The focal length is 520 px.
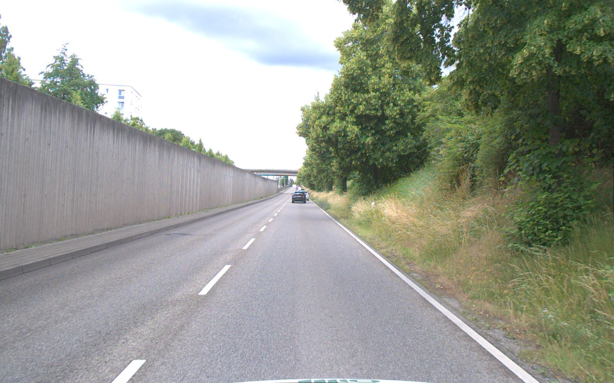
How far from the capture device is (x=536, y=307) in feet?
21.4

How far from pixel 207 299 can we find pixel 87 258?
5.25 m

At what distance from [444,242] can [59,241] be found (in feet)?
30.3

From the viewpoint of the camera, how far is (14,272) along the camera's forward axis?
8835 millimetres

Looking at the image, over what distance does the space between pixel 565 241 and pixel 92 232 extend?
12.2m

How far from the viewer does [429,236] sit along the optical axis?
1165 cm

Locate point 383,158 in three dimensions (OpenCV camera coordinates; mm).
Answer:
(3683, -1500, 26748)

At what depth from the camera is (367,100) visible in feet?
87.4

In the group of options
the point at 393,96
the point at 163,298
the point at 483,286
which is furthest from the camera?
the point at 393,96

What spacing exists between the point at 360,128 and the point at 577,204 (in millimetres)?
18952

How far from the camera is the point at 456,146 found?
1694 centimetres

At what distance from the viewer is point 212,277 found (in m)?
9.08

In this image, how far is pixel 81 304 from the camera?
6796mm

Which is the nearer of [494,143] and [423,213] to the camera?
[494,143]

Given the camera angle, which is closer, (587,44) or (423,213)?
(587,44)

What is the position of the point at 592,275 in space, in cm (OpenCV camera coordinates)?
(327, 97, 603)

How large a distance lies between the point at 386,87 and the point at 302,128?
546cm

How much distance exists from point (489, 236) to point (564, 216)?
63.7 inches

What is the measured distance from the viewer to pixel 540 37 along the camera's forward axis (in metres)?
6.54

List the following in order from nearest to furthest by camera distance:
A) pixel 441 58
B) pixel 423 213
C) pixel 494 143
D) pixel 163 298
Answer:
pixel 163 298 → pixel 441 58 → pixel 494 143 → pixel 423 213

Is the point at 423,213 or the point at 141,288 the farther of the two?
the point at 423,213

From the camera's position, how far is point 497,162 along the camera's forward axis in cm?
1310

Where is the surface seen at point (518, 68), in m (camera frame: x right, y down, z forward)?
(2.67, -1.48, 6.67)
